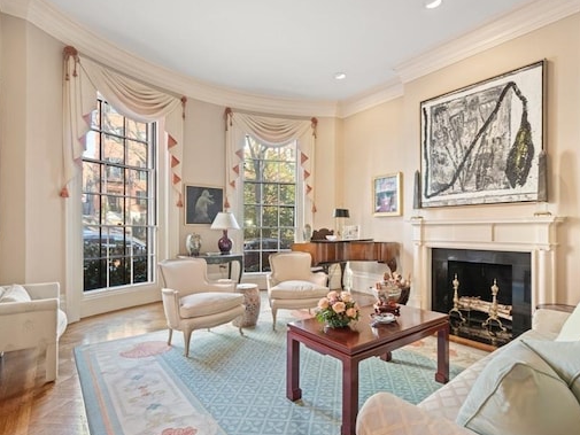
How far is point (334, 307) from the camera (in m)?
2.40
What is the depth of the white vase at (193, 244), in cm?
511.3
